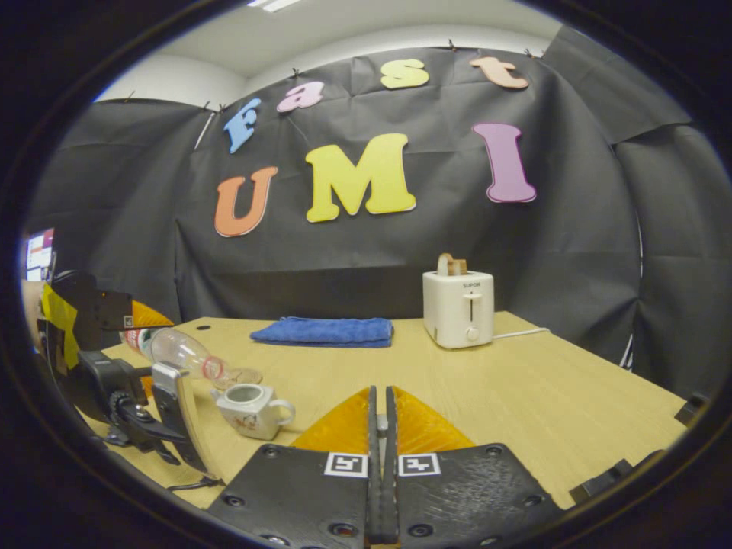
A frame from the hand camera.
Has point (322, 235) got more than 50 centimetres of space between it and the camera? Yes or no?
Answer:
Yes
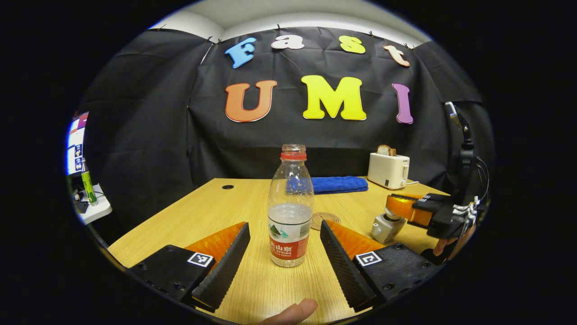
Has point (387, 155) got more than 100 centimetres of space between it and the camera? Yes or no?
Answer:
No
